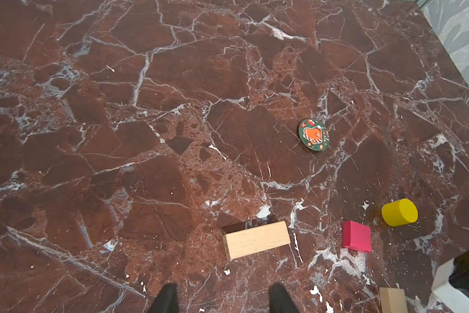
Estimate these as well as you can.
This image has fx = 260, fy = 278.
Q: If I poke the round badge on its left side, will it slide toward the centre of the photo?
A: No
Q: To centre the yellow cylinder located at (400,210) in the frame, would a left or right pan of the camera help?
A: Right
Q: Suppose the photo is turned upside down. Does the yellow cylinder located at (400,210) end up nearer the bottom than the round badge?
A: No
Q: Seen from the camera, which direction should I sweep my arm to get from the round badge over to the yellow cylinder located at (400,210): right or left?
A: Right
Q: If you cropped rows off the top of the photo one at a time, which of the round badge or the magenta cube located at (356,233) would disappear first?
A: The round badge
